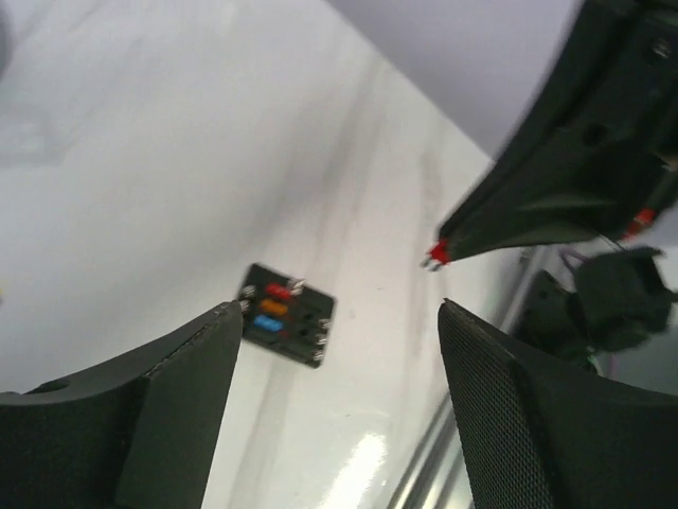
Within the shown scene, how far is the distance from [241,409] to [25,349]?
14.8 centimetres

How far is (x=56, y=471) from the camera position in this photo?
0.06 m

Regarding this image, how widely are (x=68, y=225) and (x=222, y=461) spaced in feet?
0.70

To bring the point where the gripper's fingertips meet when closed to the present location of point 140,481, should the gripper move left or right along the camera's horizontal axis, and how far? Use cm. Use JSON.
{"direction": "left", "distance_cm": 3.4}

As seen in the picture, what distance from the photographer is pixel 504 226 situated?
201mm

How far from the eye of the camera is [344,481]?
12.48 inches

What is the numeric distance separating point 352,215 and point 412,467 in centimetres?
25.0

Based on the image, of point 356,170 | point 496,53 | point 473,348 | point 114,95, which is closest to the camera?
point 473,348

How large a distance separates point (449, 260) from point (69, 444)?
178 mm

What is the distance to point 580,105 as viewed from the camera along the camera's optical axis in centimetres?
17.1

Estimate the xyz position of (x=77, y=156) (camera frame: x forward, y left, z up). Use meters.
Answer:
(0.346, 0.220, 0.084)

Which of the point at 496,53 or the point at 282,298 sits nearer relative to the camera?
the point at 282,298

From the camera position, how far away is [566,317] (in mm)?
453

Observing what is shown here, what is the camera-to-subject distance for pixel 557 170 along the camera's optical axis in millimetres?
179

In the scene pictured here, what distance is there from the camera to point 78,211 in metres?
0.33

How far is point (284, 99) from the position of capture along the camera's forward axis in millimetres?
496

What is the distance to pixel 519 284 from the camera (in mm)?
521

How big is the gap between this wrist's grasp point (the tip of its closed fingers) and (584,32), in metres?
0.15

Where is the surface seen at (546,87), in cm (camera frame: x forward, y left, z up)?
(18.2, -9.2, 7.5)

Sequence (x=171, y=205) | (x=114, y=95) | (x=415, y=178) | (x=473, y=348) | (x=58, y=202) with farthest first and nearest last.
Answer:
1. (x=415, y=178)
2. (x=114, y=95)
3. (x=171, y=205)
4. (x=58, y=202)
5. (x=473, y=348)

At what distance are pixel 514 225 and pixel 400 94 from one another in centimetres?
47.1

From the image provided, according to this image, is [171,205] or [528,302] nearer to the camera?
[171,205]

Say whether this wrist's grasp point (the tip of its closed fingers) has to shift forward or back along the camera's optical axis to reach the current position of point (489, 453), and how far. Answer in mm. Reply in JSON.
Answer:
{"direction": "back", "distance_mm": 59}

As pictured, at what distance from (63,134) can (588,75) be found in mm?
383

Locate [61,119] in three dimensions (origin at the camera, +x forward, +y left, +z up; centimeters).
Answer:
(35.5, 24.0, 11.9)

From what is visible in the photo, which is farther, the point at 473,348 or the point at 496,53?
the point at 496,53

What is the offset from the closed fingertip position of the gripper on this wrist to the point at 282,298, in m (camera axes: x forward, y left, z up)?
(0.197, 0.041, -0.017)
